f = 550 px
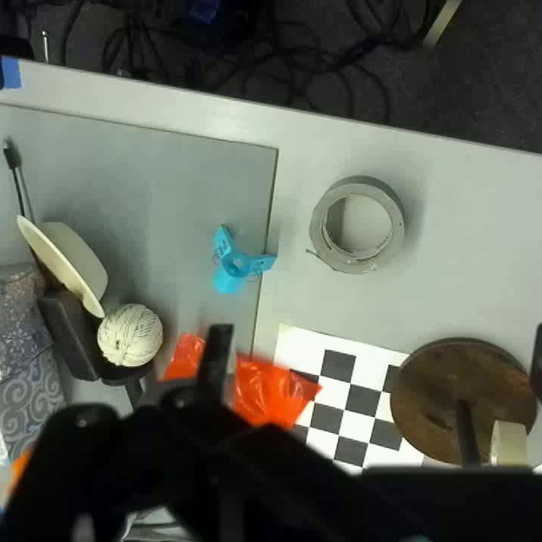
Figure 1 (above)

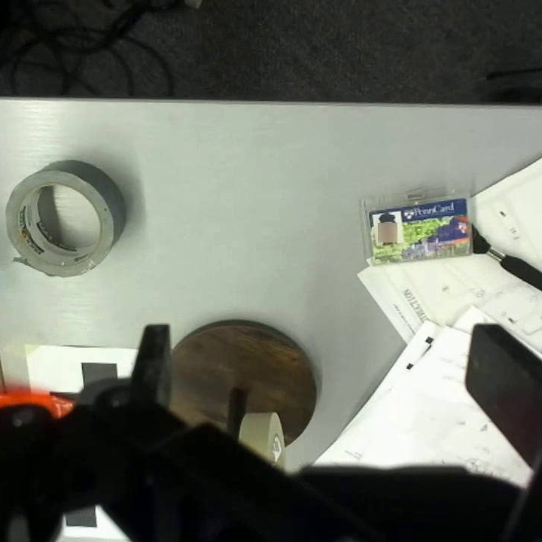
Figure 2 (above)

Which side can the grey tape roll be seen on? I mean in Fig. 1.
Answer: right
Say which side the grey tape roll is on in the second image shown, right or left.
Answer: left
